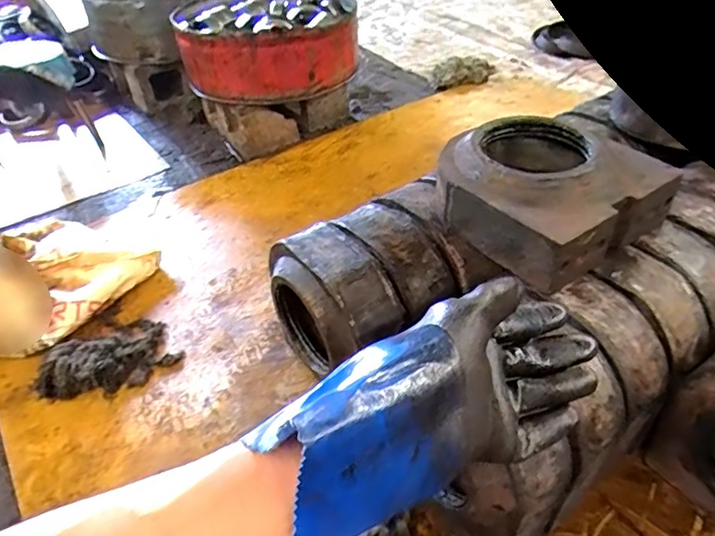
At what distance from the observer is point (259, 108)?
1.607 metres

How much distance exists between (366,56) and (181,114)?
0.902 meters

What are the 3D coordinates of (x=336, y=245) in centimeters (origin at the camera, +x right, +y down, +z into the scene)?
(-3.5, -3.8, 89.6)

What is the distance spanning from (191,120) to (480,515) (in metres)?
1.665

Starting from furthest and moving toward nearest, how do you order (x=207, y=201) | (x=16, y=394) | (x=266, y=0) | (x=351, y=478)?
(x=266, y=0)
(x=207, y=201)
(x=16, y=394)
(x=351, y=478)

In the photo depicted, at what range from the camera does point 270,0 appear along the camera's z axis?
174.3 cm

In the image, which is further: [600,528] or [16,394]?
[16,394]

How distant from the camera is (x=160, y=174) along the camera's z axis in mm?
1708

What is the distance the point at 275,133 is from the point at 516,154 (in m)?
0.974

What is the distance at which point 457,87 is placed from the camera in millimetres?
2140

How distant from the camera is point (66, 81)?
156.9cm

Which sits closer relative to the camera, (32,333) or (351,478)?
(351,478)

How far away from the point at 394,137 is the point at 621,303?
1237 mm

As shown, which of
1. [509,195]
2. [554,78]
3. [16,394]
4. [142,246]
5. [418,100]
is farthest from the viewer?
[554,78]

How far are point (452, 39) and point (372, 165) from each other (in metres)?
1.353

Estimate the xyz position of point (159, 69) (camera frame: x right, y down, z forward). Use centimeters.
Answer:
(-68.4, -68.6, 182.3)

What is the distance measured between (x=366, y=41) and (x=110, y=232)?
172.8 cm

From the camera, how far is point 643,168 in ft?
2.674

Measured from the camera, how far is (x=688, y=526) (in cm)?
82.2

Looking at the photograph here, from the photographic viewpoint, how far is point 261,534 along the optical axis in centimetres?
27.6

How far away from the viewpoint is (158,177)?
5.591 feet

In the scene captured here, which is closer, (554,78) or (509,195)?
(509,195)

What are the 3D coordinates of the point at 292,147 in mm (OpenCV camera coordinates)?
(-222, -409, 1794)
